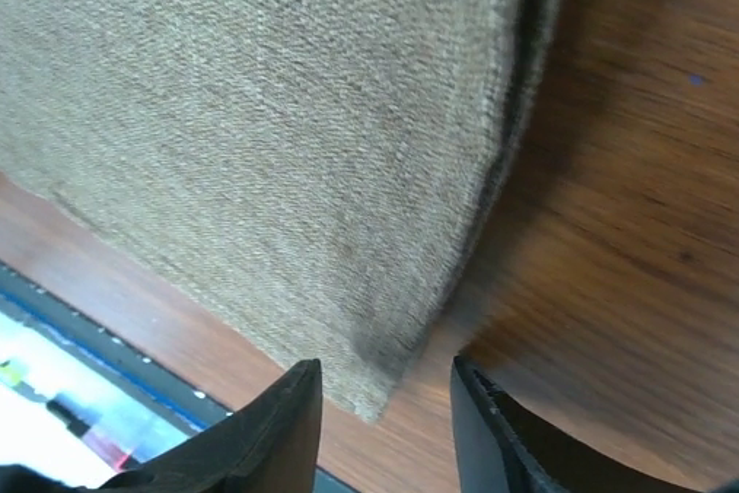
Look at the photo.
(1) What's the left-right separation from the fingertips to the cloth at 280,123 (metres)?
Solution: 0.020 metres to the left
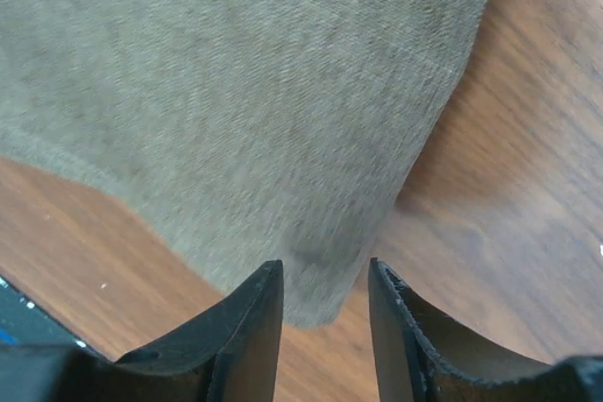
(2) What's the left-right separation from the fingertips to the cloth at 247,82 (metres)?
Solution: 0.027 metres to the left
